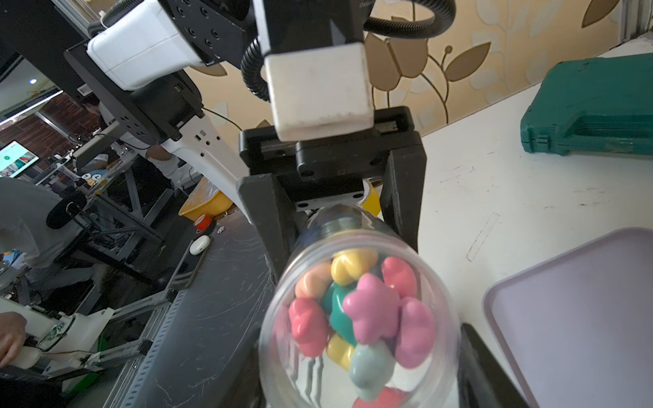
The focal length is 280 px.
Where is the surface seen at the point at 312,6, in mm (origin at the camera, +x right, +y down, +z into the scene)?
(-4, -52, 75)

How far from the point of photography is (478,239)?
417mm

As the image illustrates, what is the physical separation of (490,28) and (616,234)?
45.8 cm

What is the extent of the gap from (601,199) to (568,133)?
0.105 metres

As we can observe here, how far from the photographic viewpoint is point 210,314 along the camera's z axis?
700 mm

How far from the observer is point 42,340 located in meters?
0.878

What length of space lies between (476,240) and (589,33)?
529 millimetres

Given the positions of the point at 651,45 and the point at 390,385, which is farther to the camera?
the point at 651,45

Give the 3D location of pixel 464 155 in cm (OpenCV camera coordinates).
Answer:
(28.5, -9.4, 54.0)

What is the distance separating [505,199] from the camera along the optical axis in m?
0.430

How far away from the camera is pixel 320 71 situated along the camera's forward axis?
7.4 cm

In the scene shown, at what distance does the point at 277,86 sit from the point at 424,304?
0.081 m

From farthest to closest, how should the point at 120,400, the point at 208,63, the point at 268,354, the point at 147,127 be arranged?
the point at 120,400 → the point at 147,127 → the point at 208,63 → the point at 268,354

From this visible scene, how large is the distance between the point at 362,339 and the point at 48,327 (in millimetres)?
1170

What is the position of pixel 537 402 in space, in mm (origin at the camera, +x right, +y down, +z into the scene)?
(217, 189, 276)

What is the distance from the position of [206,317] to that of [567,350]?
694 millimetres

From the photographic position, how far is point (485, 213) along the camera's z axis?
437 millimetres

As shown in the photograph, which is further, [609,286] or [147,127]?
[147,127]

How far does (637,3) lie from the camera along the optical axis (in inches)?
18.72

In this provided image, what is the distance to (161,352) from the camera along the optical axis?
71.9cm

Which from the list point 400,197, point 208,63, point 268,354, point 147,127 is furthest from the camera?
point 147,127

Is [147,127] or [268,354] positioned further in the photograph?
[147,127]

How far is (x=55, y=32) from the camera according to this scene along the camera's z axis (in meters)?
0.676
